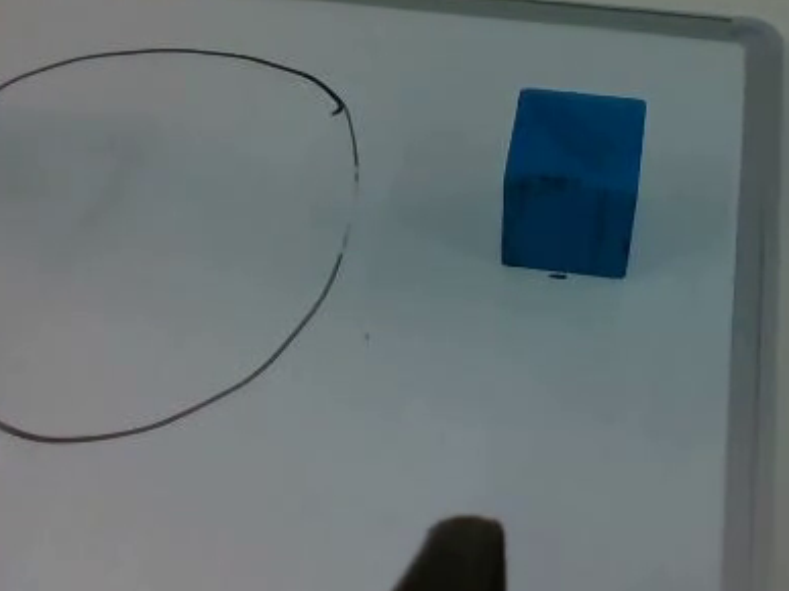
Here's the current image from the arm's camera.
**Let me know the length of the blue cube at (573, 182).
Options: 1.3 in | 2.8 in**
2.8 in

